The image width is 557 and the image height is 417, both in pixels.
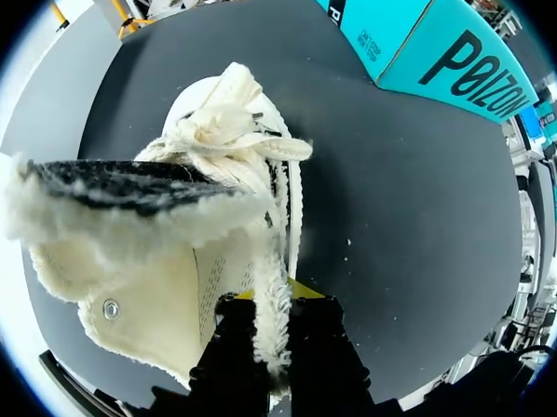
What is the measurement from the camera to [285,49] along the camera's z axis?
17.4 centimetres

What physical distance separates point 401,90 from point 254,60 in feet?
0.57

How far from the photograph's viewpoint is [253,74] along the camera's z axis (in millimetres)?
167

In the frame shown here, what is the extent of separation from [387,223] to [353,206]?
37 mm

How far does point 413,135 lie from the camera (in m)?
0.16

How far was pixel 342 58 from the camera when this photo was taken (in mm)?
175

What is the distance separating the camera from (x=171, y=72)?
0.17 metres

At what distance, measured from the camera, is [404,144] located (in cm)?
16.2

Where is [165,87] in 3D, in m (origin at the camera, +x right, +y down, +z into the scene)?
(-0.130, -0.138, 0.165)

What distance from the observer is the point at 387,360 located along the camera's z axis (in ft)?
0.44

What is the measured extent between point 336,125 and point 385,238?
4.30 inches

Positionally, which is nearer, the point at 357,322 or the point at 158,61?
the point at 357,322

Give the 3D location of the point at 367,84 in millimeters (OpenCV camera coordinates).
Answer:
(98, -138, 170)

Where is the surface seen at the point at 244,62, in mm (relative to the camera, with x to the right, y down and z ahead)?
(-38, -159, 170)

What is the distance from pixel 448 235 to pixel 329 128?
0.17 m

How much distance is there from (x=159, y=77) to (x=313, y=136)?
20.1cm

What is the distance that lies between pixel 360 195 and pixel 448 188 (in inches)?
4.80

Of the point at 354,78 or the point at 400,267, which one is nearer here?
the point at 400,267

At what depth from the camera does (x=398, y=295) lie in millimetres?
143

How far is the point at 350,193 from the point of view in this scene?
15.4 centimetres
